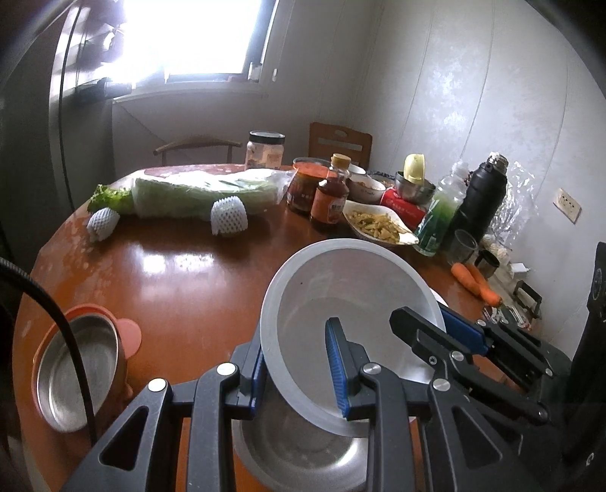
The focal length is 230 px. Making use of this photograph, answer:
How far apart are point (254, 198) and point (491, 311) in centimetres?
53.9

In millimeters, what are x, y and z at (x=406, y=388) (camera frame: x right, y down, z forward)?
(38, 45, 70)

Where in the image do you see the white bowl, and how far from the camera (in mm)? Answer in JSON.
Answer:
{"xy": [352, 299], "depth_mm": 161}

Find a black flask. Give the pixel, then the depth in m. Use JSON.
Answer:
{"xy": [483, 193], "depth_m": 0.397}

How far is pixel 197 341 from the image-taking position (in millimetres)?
234

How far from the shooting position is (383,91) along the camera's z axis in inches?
41.37

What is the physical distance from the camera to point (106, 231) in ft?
0.98

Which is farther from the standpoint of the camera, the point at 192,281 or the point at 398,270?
the point at 192,281

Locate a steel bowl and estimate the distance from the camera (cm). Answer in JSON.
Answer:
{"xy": [299, 458], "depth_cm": 15.8}

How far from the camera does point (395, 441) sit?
0.147 ft

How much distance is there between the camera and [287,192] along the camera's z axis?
19.97 inches

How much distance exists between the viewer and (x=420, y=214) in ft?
1.68

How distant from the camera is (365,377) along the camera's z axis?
0.243 feet

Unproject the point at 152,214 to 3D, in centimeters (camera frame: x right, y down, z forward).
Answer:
(-27.7, -9.3, 36.3)

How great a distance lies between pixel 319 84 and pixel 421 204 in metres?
1.14

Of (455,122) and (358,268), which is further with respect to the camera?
(455,122)

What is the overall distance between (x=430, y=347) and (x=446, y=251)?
0.49 meters

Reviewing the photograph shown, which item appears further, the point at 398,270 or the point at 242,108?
the point at 242,108

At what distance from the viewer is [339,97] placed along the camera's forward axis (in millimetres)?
1212

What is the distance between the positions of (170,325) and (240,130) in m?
1.28
